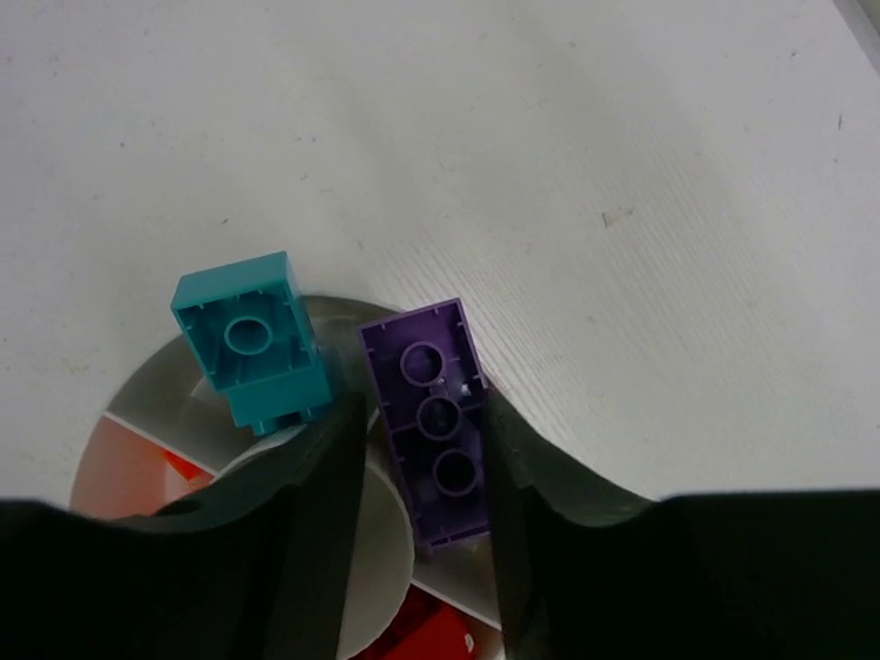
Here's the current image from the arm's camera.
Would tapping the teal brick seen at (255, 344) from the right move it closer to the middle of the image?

no

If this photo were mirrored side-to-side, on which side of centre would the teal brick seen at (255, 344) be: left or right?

right

